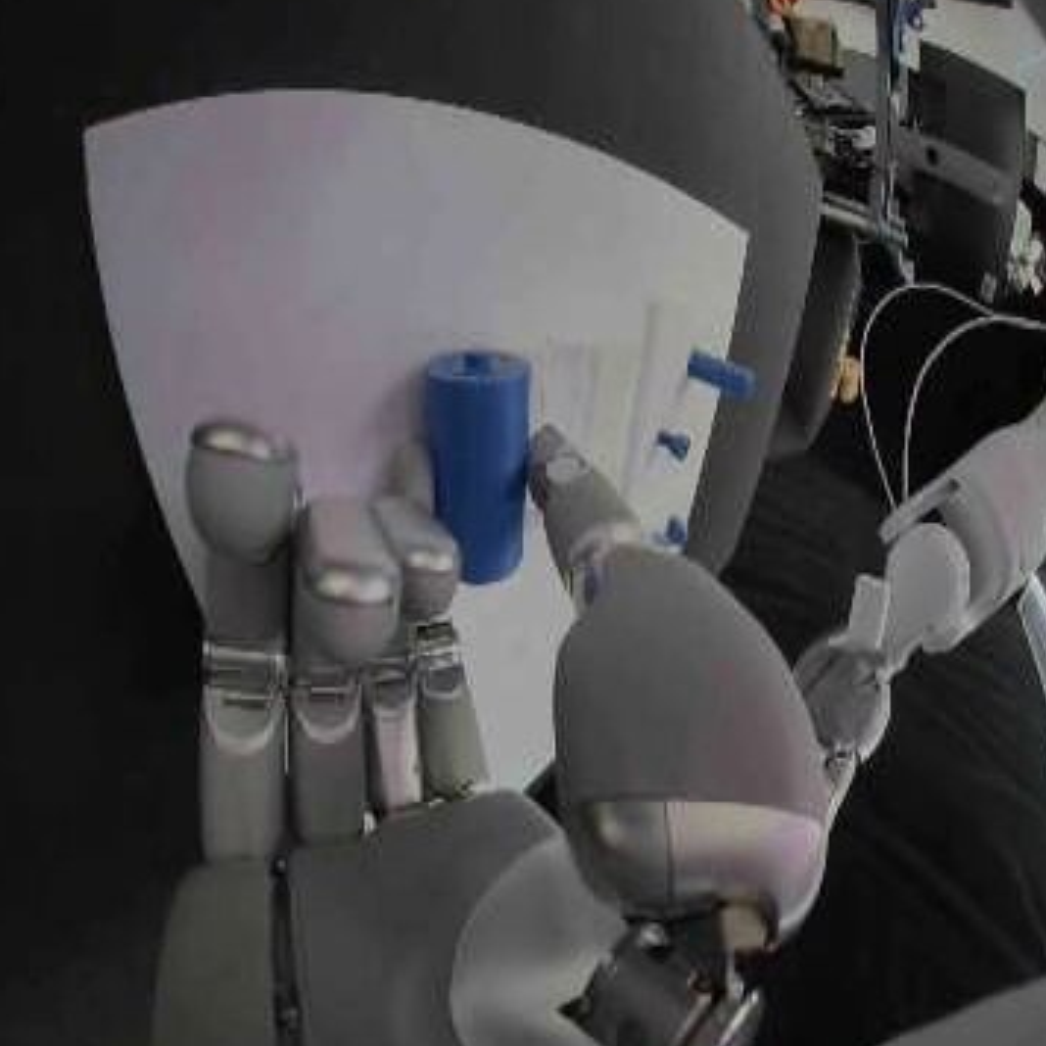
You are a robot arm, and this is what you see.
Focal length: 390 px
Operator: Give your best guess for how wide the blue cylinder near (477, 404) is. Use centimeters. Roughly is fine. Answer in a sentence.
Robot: The width of the blue cylinder near (477, 404) is 3 cm.
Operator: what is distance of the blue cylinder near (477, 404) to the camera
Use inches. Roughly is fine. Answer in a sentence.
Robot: Seen from the camera, the blue cylinder near (477, 404) lies at a depth of 4 in.
